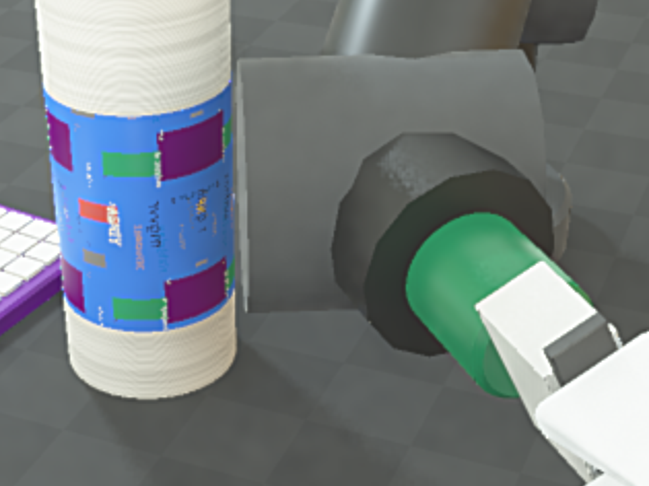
The camera is separated from the surface at (122, 174) by 656 millimetres.
The camera sees the surface at (52, 287) at a depth of 795 millimetres.
Looking through the camera, the surface at (505, 15) is about 612 millimetres away.
The nearer to the camera, of the surface at (559, 235) and the surface at (499, 99), is the surface at (499, 99).
The surface at (112, 206) has a depth from the camera of 666 millimetres.
Relative to the camera, the surface at (151, 340) sits at a depth of 702 millimetres.
In the real scene, the surface at (499, 99) and the surface at (122, 174) are separated by 185 millimetres, point to point.
